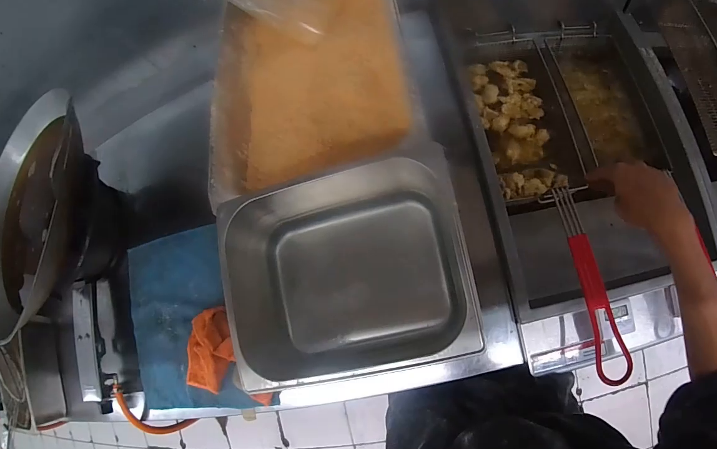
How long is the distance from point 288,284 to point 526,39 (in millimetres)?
645

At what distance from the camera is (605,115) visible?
63.8 centimetres

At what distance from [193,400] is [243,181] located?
40.9 cm

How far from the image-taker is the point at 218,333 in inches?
22.66

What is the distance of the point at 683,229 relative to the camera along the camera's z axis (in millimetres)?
270

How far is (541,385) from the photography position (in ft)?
1.44

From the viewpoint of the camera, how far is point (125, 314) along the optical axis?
72.6cm

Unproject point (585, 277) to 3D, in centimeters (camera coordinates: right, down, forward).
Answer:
(29.1, 6.4, 42.9)

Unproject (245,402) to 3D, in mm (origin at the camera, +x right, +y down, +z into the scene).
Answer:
(-210, 298, 600)

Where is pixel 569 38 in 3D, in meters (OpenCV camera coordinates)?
(0.421, -0.415, 0.658)

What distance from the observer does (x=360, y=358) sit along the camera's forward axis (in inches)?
21.71

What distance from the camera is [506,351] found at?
0.52 meters

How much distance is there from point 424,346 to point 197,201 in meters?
0.56

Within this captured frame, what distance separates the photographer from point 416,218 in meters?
0.57

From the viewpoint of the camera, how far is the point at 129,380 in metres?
0.69

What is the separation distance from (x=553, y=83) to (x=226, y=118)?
0.59 meters
